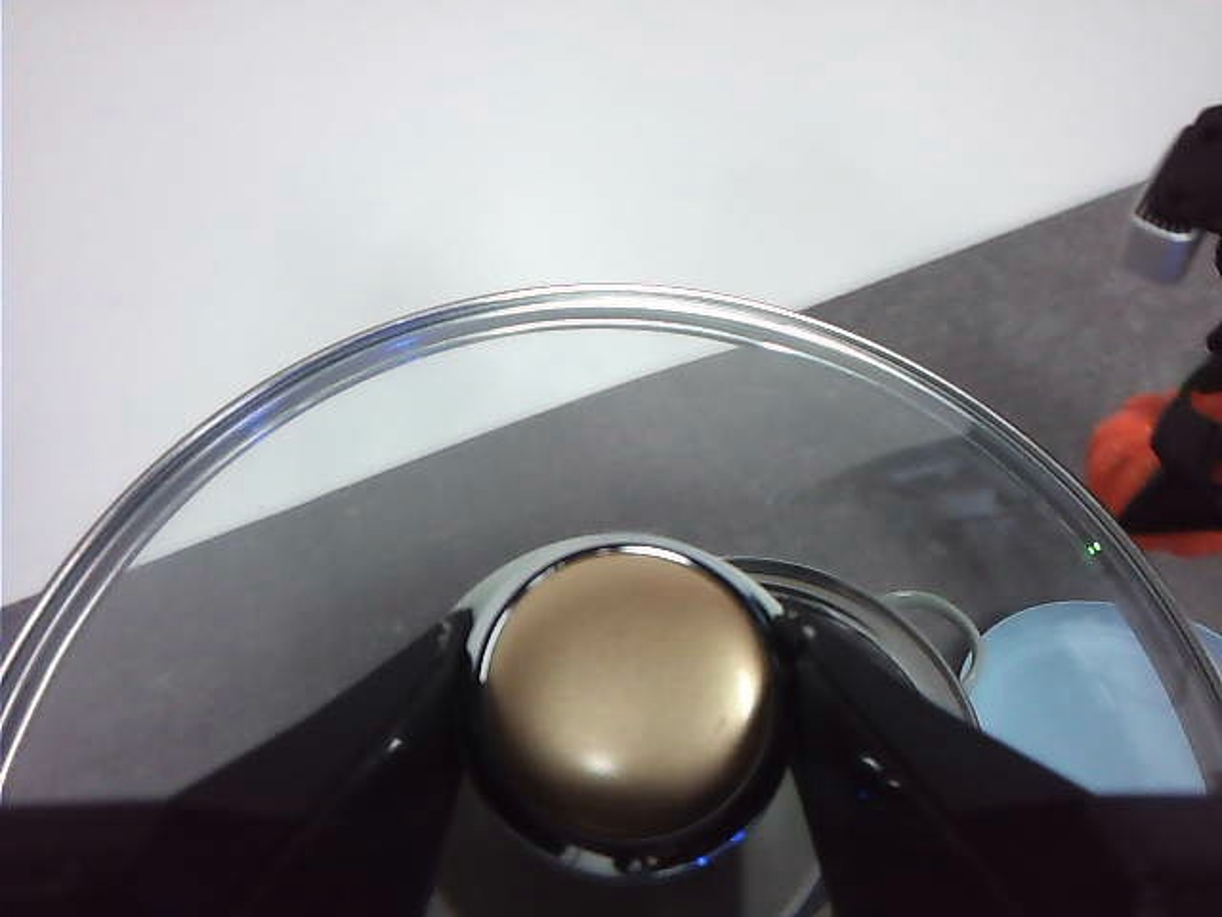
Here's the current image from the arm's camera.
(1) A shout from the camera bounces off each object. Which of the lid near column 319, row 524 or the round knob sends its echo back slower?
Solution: the lid
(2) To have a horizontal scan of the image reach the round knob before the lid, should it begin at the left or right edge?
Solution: right
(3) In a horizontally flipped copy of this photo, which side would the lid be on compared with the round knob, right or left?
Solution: right
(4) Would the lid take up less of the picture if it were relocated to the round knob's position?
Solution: no
